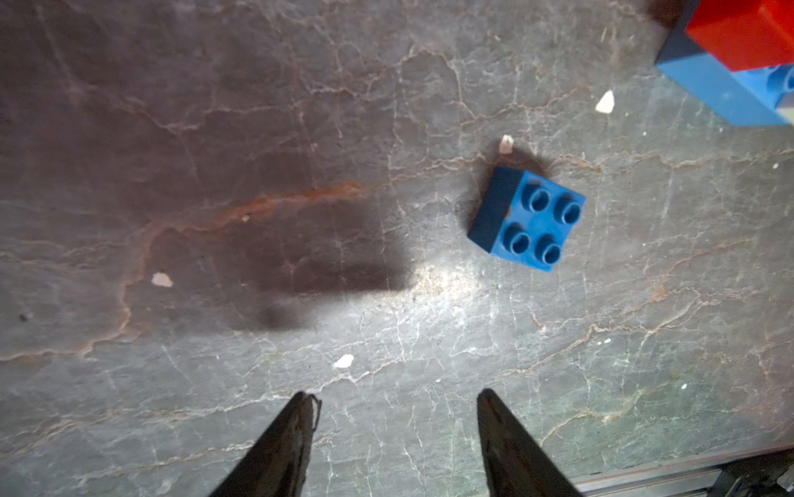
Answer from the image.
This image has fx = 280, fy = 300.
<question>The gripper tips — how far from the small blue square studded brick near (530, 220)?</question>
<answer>8.1 centimeters</answer>
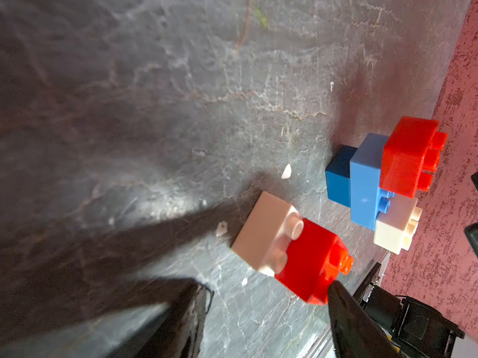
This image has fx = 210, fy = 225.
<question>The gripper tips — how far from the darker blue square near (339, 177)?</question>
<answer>9.6 centimeters</answer>
